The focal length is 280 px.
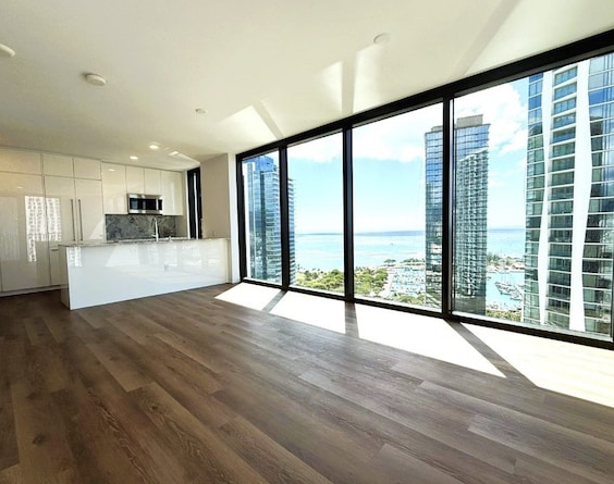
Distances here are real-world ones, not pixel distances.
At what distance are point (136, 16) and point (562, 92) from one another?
11.4 feet

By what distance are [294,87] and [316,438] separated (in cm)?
306

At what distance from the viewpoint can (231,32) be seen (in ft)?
6.98

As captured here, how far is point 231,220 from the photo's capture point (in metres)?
5.66

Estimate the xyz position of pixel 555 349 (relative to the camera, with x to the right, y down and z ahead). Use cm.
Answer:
(206, 89, 228)

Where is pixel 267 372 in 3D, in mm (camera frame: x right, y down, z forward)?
(-288, 956, 2053)

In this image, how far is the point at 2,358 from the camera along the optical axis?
2420mm

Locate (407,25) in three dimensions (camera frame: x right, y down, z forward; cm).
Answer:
(74, -159, 208)

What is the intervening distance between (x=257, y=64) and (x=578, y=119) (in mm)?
2831

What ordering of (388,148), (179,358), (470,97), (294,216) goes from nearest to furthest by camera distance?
(179,358) → (470,97) → (388,148) → (294,216)

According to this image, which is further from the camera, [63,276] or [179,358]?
[63,276]

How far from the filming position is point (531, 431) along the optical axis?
1387 millimetres

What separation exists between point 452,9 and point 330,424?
274 centimetres

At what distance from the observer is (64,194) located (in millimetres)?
5279

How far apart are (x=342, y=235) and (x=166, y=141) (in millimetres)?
3275

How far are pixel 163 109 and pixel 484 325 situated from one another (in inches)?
171

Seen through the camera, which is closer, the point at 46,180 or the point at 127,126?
the point at 127,126

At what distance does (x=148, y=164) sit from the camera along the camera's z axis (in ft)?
20.3

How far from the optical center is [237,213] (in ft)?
18.9

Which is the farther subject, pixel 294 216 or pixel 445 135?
pixel 294 216

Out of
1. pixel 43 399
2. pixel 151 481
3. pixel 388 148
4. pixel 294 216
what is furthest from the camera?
pixel 294 216

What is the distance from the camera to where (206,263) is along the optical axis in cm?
545

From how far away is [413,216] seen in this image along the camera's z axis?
337 cm
